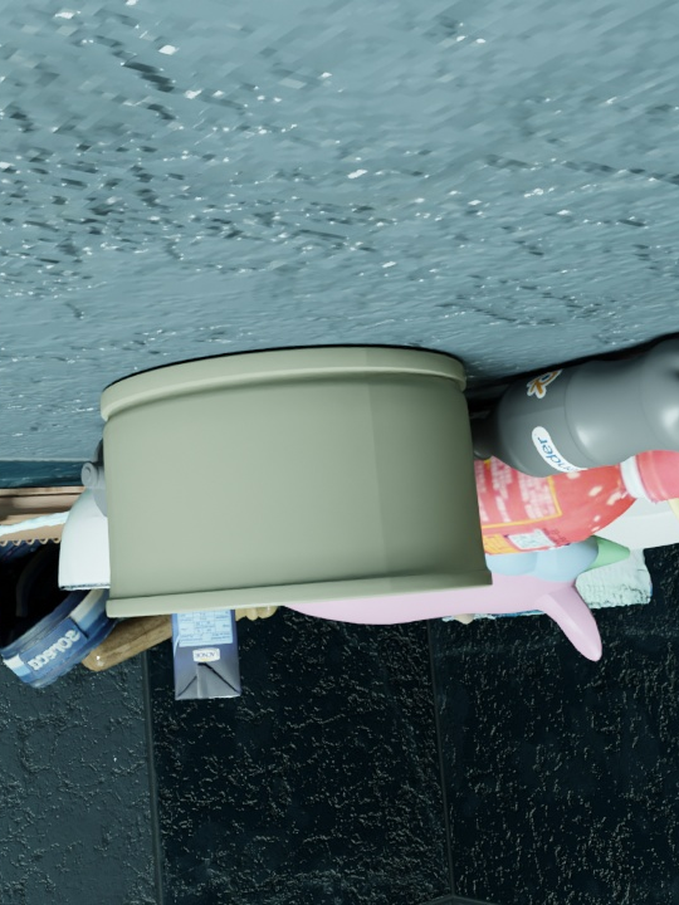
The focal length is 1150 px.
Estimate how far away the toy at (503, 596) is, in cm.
65.0
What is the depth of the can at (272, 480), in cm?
38.9
